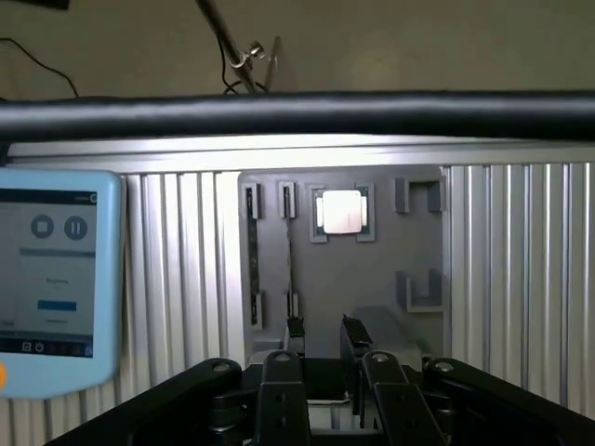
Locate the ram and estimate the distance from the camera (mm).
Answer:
(289, 264), 375 mm

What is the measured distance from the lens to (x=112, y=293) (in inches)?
13.99

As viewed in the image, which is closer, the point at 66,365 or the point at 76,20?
the point at 66,365

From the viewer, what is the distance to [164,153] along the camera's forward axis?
39.0 centimetres

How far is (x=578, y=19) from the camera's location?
3.804 feet

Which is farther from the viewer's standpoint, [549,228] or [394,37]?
[394,37]

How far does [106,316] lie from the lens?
0.355m

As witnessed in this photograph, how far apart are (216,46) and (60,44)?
528 mm

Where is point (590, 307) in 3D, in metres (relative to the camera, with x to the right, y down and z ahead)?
(0.306, 0.083, 0.376)

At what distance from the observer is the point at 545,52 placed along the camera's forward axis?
1164 mm

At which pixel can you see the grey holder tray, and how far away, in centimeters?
[371, 270], 37.6 centimeters

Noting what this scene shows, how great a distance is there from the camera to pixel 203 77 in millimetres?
1201

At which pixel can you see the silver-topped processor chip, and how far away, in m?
(341, 211), 0.362 m

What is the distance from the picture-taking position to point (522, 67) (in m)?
1.168

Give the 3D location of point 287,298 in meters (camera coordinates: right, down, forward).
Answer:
(-0.009, 0.071, 0.364)

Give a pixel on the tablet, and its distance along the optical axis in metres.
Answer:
(56, 280), 0.360 metres

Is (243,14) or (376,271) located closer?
(376,271)

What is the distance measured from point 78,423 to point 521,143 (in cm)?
56.7

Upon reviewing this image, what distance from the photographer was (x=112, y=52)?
1.213m

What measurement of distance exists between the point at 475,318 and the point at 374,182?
0.178 m

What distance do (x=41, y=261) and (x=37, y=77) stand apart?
119.1 cm
